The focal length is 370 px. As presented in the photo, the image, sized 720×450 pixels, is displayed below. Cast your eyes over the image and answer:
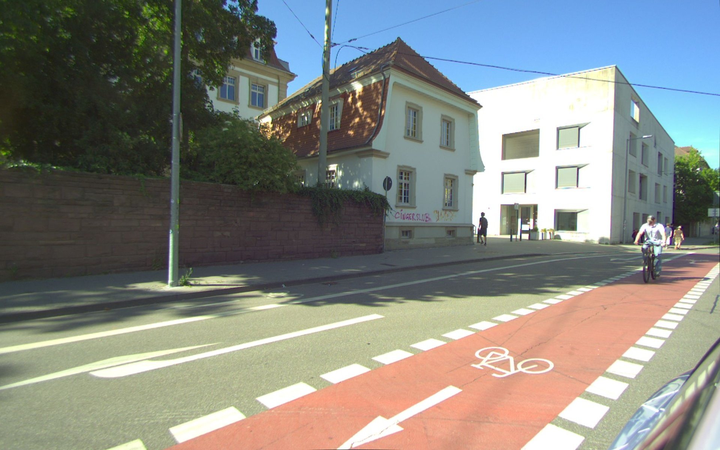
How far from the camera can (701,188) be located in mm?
49147

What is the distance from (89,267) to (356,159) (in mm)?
11288

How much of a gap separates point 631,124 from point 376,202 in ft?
96.8

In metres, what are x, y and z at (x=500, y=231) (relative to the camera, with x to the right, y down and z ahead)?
(14.26, 1.06, 36.52)

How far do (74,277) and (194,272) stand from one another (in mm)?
2498

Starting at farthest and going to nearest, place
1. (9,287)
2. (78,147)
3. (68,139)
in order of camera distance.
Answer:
1. (78,147)
2. (68,139)
3. (9,287)

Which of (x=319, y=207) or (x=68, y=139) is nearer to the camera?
(x=68, y=139)

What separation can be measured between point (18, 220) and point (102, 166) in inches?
82.0

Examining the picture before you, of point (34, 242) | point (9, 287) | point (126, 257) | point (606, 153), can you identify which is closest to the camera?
point (9, 287)

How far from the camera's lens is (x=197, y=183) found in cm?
1050

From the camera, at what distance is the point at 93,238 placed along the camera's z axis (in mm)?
8922

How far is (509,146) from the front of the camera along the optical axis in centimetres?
3661

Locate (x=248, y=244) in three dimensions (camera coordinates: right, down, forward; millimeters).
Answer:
(-3336, 719, 11588)

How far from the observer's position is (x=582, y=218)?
3117cm

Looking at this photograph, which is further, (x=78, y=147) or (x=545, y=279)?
(x=78, y=147)

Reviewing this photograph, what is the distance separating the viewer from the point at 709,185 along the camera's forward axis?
1909 inches

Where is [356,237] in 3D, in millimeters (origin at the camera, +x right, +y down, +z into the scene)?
(64, 629, 14726)

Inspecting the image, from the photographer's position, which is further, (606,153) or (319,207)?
(606,153)

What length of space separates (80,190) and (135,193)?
1.14 m

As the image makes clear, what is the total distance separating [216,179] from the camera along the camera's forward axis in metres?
11.2

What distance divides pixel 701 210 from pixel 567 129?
1303 inches

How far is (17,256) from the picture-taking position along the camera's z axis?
801cm

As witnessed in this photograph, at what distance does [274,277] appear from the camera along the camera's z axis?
9423 mm
